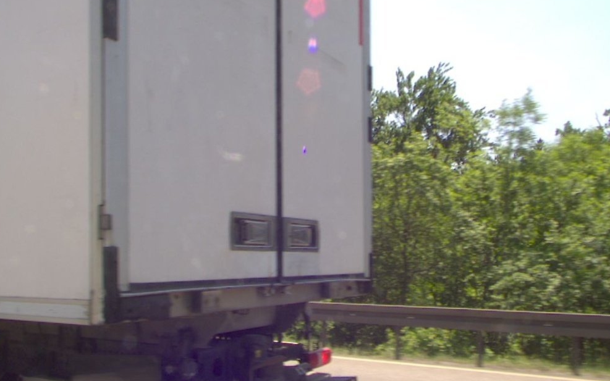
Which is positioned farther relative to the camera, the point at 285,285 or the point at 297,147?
the point at 297,147

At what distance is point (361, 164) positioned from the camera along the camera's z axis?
4025mm

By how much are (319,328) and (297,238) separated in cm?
81

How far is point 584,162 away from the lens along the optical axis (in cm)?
2192

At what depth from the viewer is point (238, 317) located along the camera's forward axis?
2766mm

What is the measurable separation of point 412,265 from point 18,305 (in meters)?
17.2

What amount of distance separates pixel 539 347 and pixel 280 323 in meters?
15.0

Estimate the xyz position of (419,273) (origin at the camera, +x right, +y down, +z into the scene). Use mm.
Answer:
(3471, 2404, 18266)

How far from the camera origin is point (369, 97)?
13.8 feet

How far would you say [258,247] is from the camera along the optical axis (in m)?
2.93

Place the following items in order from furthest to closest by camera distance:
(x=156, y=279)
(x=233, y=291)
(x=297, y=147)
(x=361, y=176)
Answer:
(x=361, y=176), (x=297, y=147), (x=233, y=291), (x=156, y=279)

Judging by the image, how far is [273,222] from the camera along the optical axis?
3.06 metres

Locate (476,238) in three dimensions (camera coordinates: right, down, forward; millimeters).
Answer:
(4817, 1322, 17205)

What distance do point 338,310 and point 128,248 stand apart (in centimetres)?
172

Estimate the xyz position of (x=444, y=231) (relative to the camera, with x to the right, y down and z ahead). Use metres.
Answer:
(4.17, 1.19, 18.33)

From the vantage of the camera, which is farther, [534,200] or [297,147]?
[534,200]

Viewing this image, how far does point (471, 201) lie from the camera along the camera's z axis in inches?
758

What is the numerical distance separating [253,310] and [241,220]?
0.41m

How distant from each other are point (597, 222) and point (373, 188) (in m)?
14.4

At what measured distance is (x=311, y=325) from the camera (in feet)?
12.5

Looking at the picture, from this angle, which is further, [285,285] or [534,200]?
[534,200]

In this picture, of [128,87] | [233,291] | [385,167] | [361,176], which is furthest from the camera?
[385,167]

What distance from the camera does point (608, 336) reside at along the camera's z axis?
7935 mm
